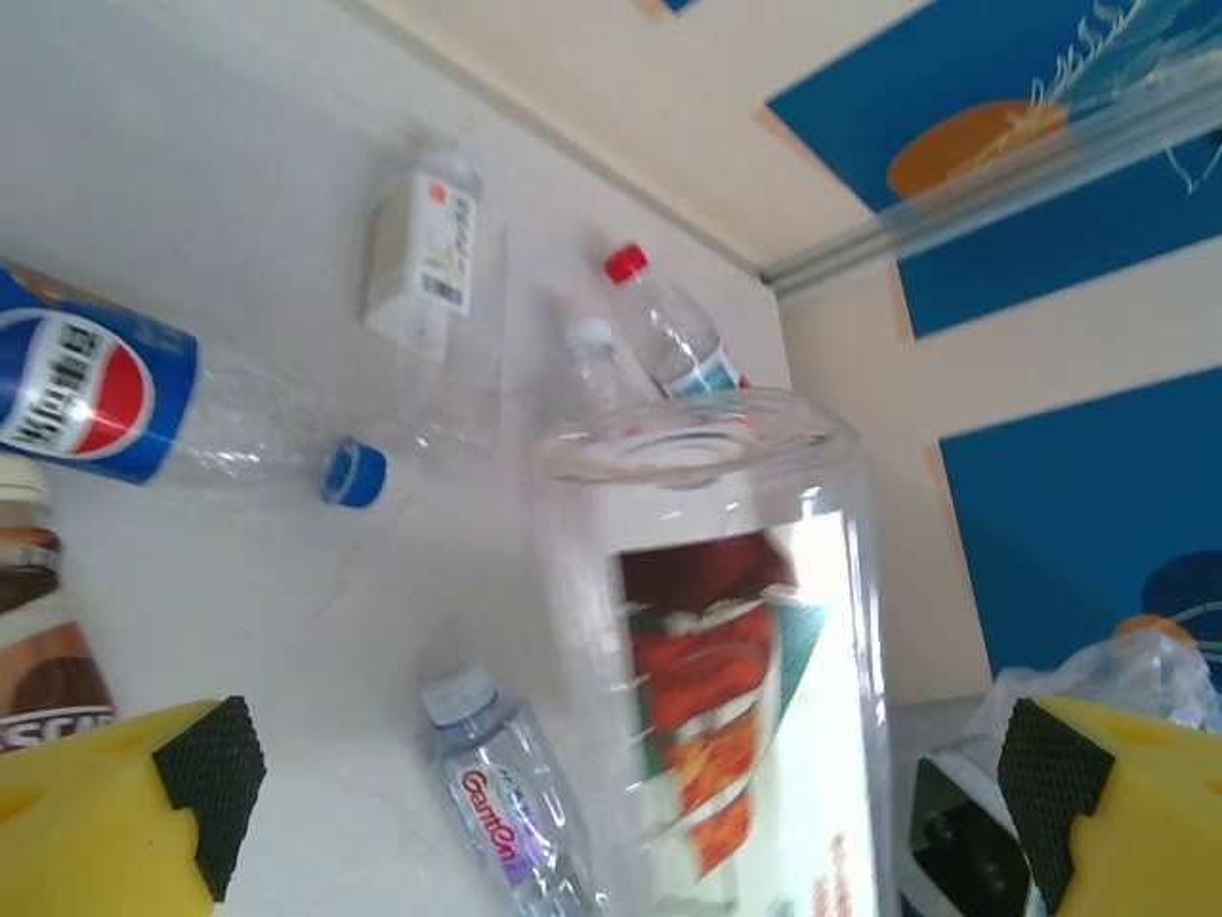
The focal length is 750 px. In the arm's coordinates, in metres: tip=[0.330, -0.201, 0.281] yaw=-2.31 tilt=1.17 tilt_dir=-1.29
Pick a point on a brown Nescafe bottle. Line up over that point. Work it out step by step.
Brown Nescafe bottle: pixel (52, 688)
Where the gripper would land: (4, 794)
Error right in the image ≈ -0.009 m (measured in the arm's xy plane; from this camera angle, the point appears right of the landing spot)
Error up in the image ≈ 0.027 m
Image right, in the arm's axes = (cos(yaw), sin(yaw)) = (cos(-2.31), sin(-2.31)) = (-0.674, -0.739)
Image up, in the arm's axes = (-sin(yaw), cos(yaw)) = (0.739, -0.674)
Move = error right × image right + error up × image up = -0.009 × (-0.674, -0.739) + 0.027 × (0.739, -0.674) = (0.026, -0.012) m
Goal = tip + move = (0.330, -0.201) + (0.026, -0.012) = (0.356, -0.213) m
Length of the move = √(0.026² + (-0.012)²) = 0.029 m
Already lined up (within 0.02 m)? 0.029 ≥ 0.02, so no
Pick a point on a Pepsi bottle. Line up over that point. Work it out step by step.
Pepsi bottle: pixel (111, 392)
Where the gripper would land: (4, 794)
Error right in the image ≈ -0.020 m (measured in the arm's xy plane; from this camera angle, the point appears right of the landing spot)
Error up in the image ≈ 0.121 m
Image right, in the arm's axes = (cos(yaw), sin(yaw)) = (cos(-2.31), sin(-2.31)) = (-0.674, -0.739)
Image up, in the arm's axes = (-sin(yaw), cos(yaw)) = (0.739, -0.674)
Move = error right × image right + error up × image up = -0.020 × (-0.674, -0.739) + 0.121 × (0.739, -0.674) = (0.103, -0.067) m
Goal = tip + move = (0.330, -0.201) + (0.103, -0.067) = (0.433, -0.268) m
Length of the move = √(0.103² + (-0.067)²) = 0.123 m
Already lined up (within 0.02 m)? 0.123 ≥ 0.02, so no
